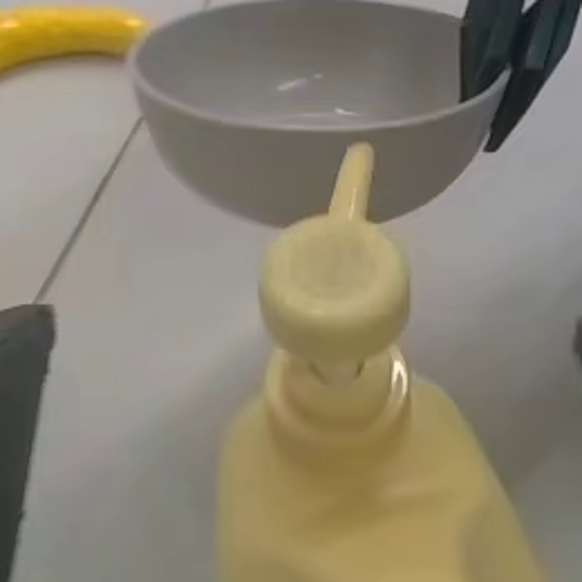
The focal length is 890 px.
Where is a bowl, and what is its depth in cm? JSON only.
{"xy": [260, 92], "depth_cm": 32.7}
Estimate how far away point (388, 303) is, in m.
0.146
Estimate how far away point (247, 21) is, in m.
0.326
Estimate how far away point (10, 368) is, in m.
0.084
